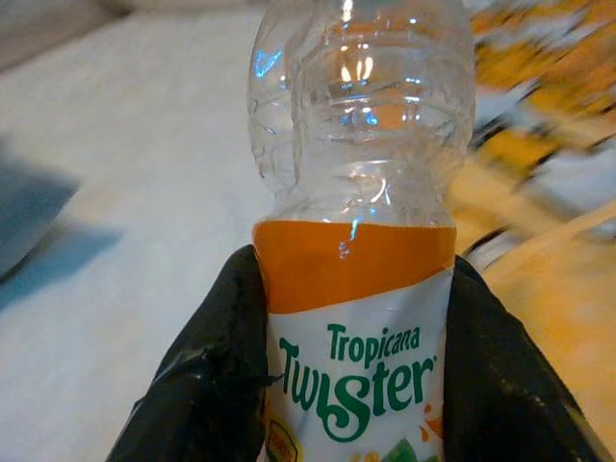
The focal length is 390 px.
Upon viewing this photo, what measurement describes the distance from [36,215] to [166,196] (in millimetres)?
132

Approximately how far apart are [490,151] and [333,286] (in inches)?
13.12

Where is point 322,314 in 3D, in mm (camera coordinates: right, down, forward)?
(3, 15, 67)

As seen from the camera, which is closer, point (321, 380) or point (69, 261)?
point (321, 380)

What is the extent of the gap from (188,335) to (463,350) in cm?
4.6

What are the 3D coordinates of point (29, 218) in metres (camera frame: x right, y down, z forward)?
(-0.250, -0.008, 0.347)

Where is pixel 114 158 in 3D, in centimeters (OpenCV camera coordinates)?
(-26.5, -9.4, 53.0)

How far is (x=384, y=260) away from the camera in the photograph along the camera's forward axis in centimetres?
6.5

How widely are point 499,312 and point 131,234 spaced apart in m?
0.410

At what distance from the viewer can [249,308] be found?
0.070 meters

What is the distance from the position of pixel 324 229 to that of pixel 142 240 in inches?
14.95

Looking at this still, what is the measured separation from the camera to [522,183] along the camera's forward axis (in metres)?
0.315

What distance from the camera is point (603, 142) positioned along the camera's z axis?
344mm

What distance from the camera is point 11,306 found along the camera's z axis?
1.187ft

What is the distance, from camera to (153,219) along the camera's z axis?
0.423 metres

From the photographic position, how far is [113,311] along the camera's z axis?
342 millimetres

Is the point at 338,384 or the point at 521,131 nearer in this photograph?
the point at 338,384

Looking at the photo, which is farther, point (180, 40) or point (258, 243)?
point (180, 40)

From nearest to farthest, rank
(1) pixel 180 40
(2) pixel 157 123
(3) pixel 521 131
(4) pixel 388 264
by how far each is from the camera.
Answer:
(4) pixel 388 264 → (3) pixel 521 131 → (2) pixel 157 123 → (1) pixel 180 40

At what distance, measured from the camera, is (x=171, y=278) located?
1.181 ft

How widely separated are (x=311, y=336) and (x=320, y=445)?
18 mm

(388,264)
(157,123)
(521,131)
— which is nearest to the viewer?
(388,264)

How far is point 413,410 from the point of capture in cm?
6.6
